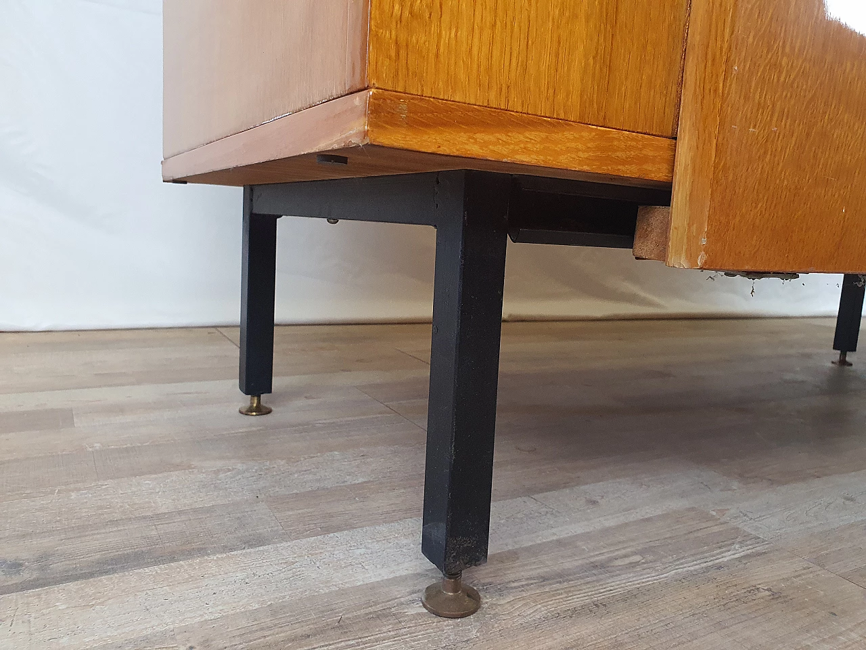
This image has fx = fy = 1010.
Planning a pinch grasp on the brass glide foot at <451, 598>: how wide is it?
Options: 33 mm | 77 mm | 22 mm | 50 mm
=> 33 mm
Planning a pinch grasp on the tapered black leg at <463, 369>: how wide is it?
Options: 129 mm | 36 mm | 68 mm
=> 36 mm
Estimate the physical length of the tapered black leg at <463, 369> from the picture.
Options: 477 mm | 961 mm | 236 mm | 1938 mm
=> 236 mm
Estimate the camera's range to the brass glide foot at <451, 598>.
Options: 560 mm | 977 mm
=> 560 mm
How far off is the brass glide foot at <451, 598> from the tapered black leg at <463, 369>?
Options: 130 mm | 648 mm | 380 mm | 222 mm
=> 130 mm
